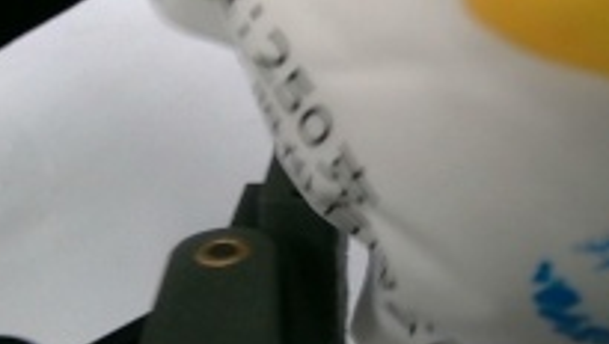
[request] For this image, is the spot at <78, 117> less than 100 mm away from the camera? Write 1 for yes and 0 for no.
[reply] 0
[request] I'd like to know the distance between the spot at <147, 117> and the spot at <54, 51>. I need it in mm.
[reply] 105
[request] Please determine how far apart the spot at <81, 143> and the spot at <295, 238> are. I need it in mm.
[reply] 198
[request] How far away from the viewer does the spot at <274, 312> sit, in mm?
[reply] 70
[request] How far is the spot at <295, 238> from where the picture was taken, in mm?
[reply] 85
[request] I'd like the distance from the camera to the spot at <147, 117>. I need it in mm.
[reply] 258
